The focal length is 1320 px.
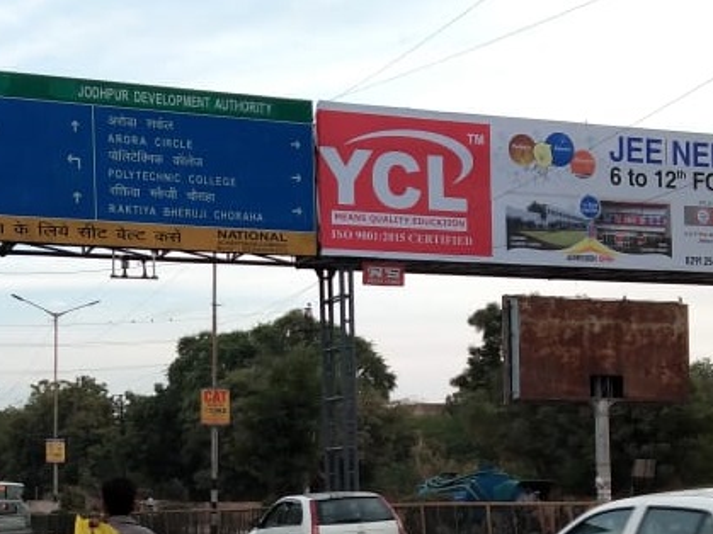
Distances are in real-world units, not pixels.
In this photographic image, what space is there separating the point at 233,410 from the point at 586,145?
29.4m

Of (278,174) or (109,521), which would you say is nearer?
(109,521)

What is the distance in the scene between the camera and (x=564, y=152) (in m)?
28.1

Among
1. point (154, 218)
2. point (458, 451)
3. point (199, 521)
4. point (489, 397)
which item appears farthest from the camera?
point (458, 451)

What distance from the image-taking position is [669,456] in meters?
37.4

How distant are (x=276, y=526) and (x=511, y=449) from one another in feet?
68.5

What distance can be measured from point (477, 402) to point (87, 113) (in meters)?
30.1

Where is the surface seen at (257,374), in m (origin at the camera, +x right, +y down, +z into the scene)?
(-4.51, 4.95, 60.33)

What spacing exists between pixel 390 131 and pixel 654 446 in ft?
48.4

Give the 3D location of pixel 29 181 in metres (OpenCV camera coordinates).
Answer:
(-5.97, -1.56, 24.38)

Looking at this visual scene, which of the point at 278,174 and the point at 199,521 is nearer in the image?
the point at 278,174

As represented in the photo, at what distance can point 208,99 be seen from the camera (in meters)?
25.8

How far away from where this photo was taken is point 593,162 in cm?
2821

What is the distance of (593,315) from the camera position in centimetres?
2796

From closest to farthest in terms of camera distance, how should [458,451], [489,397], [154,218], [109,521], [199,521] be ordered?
[109,521], [154,218], [199,521], [489,397], [458,451]

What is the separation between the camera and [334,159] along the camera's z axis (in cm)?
2653

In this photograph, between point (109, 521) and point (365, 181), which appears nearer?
point (109, 521)

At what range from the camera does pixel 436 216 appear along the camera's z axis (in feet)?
88.7

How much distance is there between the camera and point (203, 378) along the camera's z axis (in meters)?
78.3

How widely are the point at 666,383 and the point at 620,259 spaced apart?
117 inches

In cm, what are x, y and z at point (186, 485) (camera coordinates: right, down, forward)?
(-999, 1283, 7701)

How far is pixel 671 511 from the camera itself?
7.01 m

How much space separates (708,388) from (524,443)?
34.5 ft
